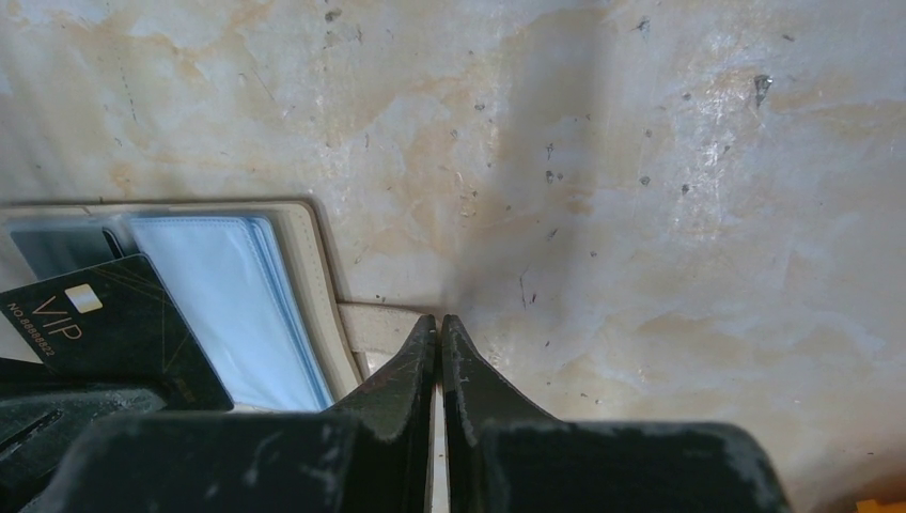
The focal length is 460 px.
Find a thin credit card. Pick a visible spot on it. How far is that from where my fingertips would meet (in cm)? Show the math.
Where the fingertips would meet: at (440, 323), depth ≈ 14.9 cm
Thin credit card: at (95, 317), depth ≈ 18.0 cm
Ahead = object depth - fingertip depth = 18.0 - 14.9 = 3.1 cm
Right of the fingertips ≈ -13.7 cm
Down from the fingertips ≈ 0.3 cm
Distance = √(ahead² + right² + down²) = √(3.1² + (-13.7)² + 0.3²) = 14.0 cm
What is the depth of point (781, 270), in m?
0.123
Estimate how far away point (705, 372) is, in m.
0.145
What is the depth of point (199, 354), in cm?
20.1
